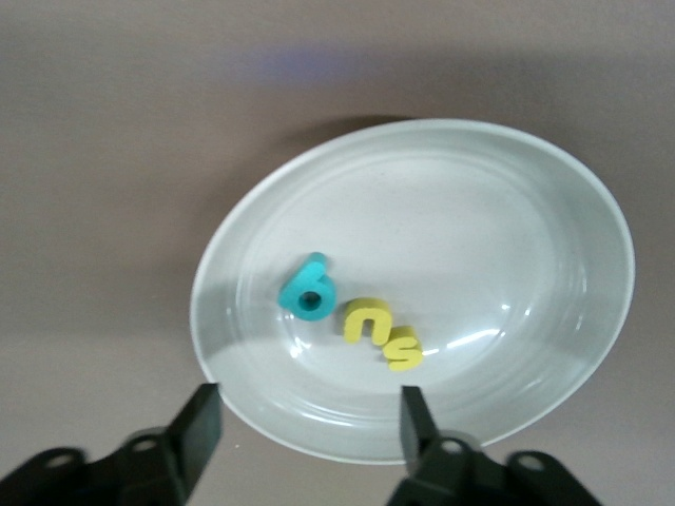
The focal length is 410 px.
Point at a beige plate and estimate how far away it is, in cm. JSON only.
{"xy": [475, 244], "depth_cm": 19.0}
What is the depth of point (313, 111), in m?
0.161
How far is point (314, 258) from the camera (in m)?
0.185
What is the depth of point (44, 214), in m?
0.179
